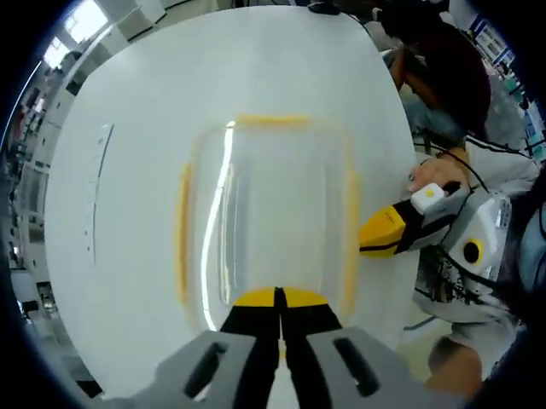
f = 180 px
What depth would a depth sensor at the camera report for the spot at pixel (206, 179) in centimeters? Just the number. 21.1
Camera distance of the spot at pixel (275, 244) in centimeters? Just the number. 20.1
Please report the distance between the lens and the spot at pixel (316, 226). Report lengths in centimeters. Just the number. 20.2
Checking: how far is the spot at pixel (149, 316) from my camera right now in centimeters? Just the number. 18.9
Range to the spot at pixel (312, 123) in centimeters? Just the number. 21.8
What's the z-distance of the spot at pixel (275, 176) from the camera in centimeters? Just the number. 21.0
